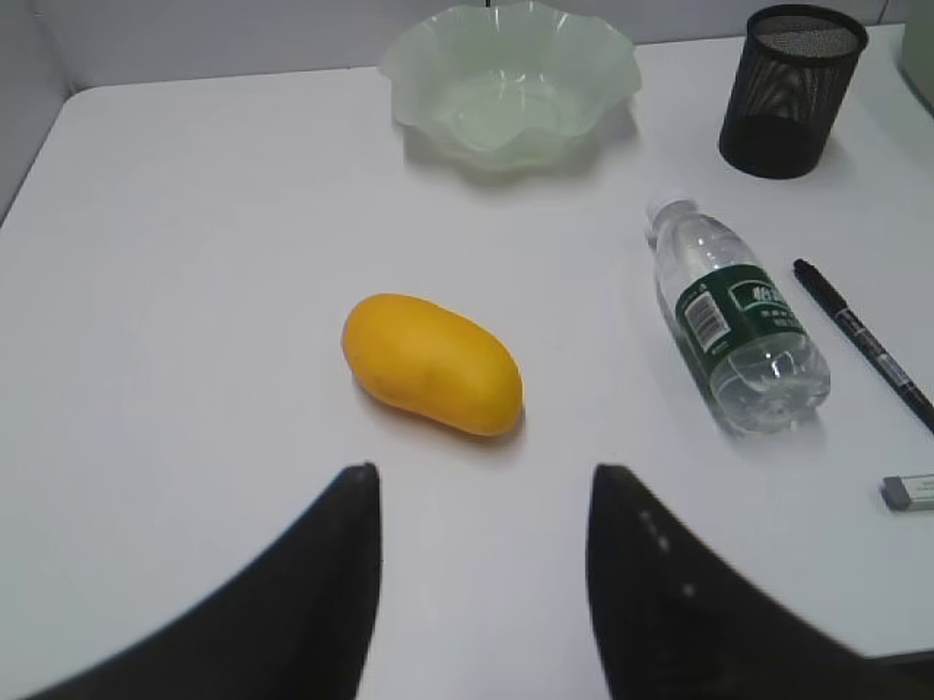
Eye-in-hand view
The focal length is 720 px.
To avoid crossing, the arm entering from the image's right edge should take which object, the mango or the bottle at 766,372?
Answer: the bottle
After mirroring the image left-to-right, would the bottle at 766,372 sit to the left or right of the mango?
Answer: left
